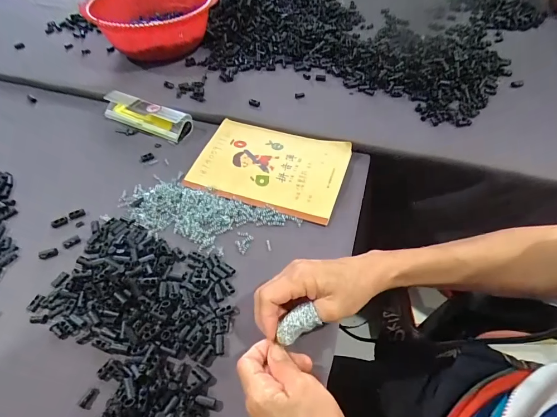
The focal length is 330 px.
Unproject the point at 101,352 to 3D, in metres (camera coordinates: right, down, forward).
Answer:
(-0.174, 0.142, 0.324)

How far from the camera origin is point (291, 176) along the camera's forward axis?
17.92 inches

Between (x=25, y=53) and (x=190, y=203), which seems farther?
(x=25, y=53)

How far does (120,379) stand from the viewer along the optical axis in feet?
0.998

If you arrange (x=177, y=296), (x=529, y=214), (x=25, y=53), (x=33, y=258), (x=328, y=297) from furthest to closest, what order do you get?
(x=25, y=53) > (x=529, y=214) > (x=33, y=258) > (x=177, y=296) > (x=328, y=297)

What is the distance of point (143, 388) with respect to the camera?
29.1 centimetres

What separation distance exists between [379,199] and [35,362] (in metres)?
0.476

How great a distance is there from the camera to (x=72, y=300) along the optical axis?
35.3 centimetres

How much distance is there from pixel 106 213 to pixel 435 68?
1.865ft

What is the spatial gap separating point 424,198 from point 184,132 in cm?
39.0

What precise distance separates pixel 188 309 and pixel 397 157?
0.353 metres

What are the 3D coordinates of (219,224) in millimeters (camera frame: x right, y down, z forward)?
(-75, 20, 415)

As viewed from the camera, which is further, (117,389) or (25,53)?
(25,53)

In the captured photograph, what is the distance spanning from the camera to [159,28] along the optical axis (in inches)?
21.56

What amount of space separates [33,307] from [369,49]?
650mm

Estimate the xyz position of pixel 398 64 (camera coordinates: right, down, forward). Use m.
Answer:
(0.213, -0.256, 0.583)

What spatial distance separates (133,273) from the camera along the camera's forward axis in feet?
1.148

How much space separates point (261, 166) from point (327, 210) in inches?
4.59

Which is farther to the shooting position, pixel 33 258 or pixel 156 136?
pixel 156 136

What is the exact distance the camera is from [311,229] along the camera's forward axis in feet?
1.360

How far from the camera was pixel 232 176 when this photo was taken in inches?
18.37

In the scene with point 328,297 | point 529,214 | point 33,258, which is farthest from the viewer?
point 529,214

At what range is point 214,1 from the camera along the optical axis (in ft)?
2.143
